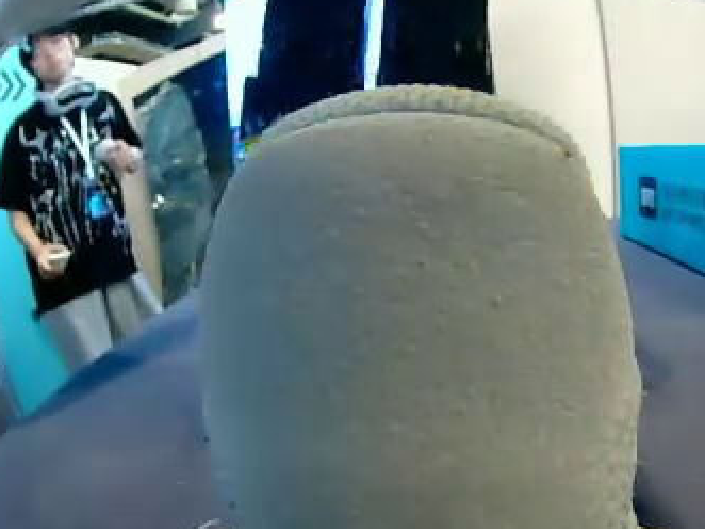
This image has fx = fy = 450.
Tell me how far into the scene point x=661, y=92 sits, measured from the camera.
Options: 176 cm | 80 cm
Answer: 176 cm
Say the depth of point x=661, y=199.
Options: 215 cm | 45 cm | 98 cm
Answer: 45 cm
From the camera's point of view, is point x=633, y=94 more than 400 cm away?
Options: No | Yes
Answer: No
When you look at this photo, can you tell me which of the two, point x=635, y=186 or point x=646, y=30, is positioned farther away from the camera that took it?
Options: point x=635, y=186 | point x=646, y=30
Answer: point x=646, y=30
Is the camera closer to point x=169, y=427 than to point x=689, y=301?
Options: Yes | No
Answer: Yes
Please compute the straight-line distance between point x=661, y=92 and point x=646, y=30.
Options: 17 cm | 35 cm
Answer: 35 cm
